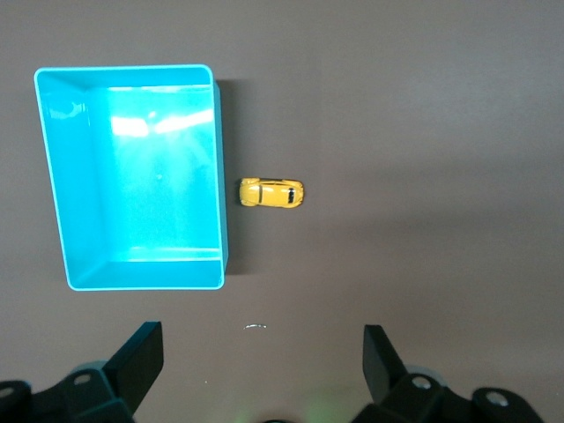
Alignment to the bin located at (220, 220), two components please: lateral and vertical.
8.7 centimeters to the left and 2.3 centimeters up.

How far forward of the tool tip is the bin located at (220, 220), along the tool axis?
I'd say 35.7 centimeters.

